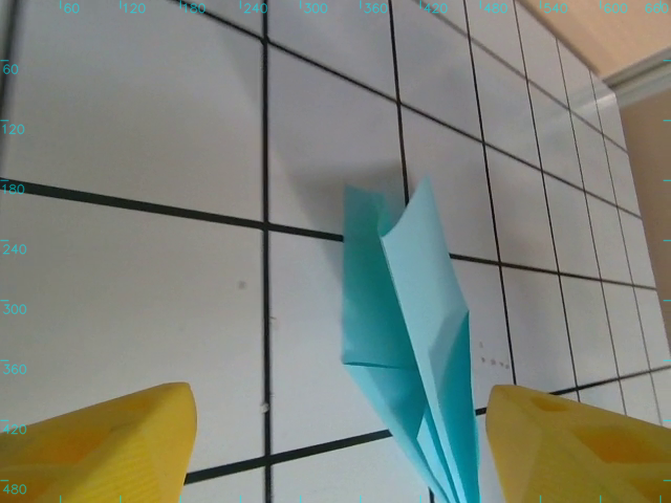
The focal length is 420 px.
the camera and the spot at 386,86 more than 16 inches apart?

No.

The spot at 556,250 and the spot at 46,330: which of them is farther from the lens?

The spot at 556,250.

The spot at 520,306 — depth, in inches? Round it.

13 inches.

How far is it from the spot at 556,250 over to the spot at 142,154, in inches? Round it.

14 inches.

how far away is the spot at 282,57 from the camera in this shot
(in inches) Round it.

9 inches.

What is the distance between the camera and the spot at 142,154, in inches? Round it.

6 inches.

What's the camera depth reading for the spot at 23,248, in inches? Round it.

5 inches.

